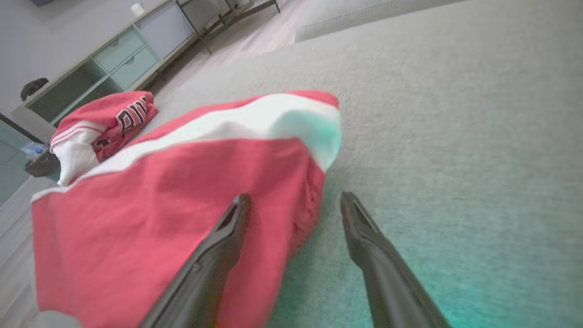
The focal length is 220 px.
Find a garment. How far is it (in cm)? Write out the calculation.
Position in the image: (96, 130)
Edge pixels: (57, 156), (151, 95)
Size in the image = √((151 - 57)² + (156 - 95)²) = 112 px
Real size ≈ 17.7 cm
Depth = focal length × real size / size in the image = 220 × 17.7 / 112 = 34.8 cm
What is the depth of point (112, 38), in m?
1.629
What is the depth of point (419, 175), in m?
0.116
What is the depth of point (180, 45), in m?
2.124
